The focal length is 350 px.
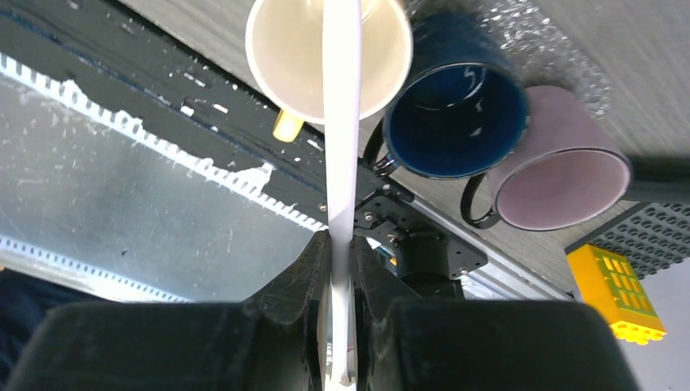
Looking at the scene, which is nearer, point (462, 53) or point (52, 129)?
point (462, 53)

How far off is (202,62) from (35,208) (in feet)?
1.179

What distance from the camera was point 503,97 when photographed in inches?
9.18

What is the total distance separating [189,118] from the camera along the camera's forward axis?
337 millimetres

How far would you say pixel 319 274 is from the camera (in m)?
0.093

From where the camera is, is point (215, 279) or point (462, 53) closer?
point (462, 53)

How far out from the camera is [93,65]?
0.299m

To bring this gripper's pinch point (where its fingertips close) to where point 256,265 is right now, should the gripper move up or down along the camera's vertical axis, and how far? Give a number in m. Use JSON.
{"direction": "down", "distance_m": 0.088}

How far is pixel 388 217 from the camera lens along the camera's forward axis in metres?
0.420

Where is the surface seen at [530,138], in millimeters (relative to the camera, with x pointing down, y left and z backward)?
(-41, -128, -244)

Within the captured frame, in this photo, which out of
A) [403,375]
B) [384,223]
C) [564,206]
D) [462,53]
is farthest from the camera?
[384,223]

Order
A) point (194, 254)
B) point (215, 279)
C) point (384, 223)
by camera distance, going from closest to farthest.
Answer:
point (384, 223) < point (194, 254) < point (215, 279)

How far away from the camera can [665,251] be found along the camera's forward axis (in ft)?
1.395

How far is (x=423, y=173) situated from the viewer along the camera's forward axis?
248mm

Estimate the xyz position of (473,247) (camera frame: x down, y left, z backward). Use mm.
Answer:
(66, -167, -462)

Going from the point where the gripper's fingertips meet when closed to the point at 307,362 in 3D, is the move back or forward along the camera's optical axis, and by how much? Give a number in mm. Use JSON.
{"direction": "back", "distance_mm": 92}

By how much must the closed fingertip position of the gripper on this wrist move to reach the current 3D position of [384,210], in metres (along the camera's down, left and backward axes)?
(-0.001, -0.047, -0.263)

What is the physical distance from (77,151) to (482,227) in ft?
1.385

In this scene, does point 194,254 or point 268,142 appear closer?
point 268,142

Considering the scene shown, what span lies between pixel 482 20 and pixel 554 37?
56mm

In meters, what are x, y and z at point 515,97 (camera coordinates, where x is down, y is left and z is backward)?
(-0.060, -0.102, -0.212)

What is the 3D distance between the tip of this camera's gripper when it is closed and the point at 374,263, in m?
0.048

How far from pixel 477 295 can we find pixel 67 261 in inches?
26.00

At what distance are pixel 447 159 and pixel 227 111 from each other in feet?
0.675

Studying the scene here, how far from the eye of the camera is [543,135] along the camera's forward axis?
0.239 meters

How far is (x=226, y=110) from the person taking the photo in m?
0.328
